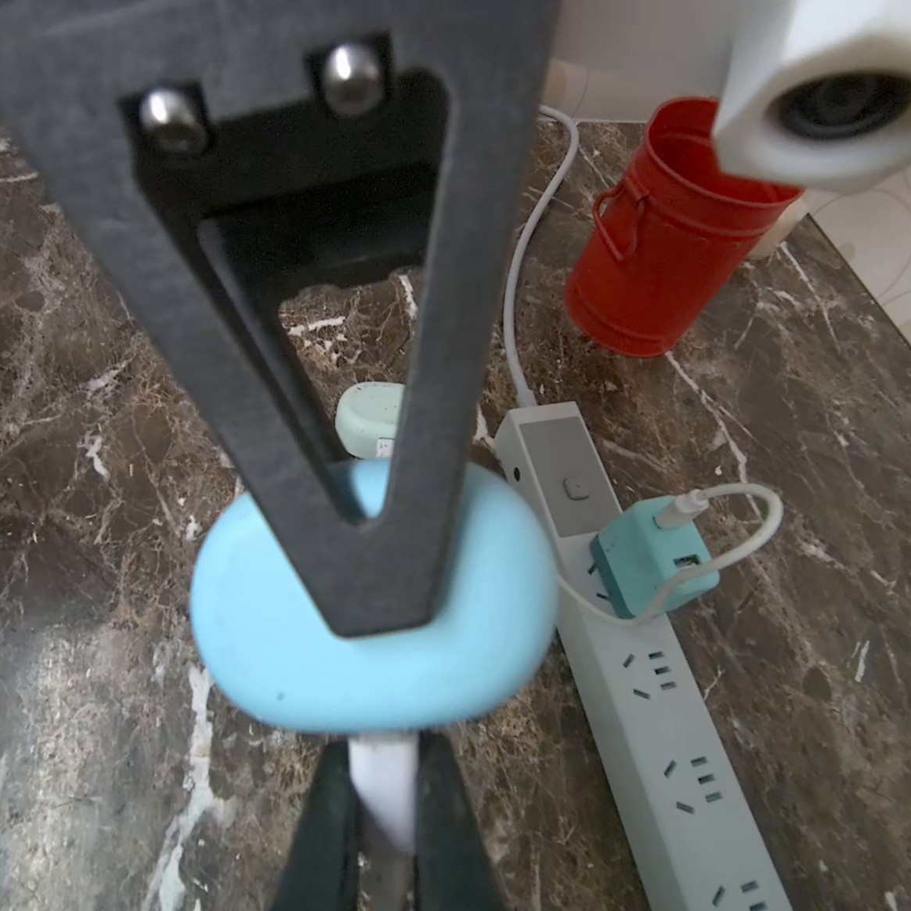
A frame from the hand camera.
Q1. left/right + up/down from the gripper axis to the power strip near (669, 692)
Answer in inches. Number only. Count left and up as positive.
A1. -5.0, -4.1

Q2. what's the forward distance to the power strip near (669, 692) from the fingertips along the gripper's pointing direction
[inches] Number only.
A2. 4.3

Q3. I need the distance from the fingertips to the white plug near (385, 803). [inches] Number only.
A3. 0.6

